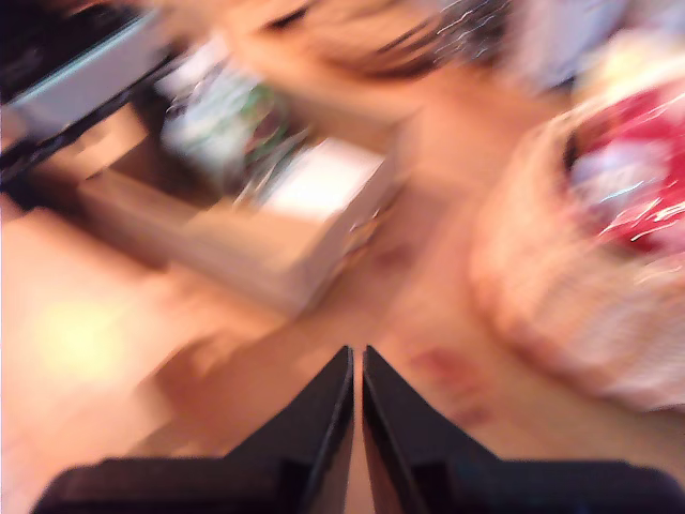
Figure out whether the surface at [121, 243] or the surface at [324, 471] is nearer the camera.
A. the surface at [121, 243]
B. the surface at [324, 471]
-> B.
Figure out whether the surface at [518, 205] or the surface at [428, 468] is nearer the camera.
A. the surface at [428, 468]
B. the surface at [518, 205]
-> A.
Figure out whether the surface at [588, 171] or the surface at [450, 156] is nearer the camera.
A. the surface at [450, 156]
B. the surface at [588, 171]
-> B.
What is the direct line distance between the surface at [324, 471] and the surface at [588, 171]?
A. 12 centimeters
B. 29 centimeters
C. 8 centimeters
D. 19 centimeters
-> B.
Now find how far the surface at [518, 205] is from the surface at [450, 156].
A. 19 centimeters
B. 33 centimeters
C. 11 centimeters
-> A.
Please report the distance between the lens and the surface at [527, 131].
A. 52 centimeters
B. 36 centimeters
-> A.
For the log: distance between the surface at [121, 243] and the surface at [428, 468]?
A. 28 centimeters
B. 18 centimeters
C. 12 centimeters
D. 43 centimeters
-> D.
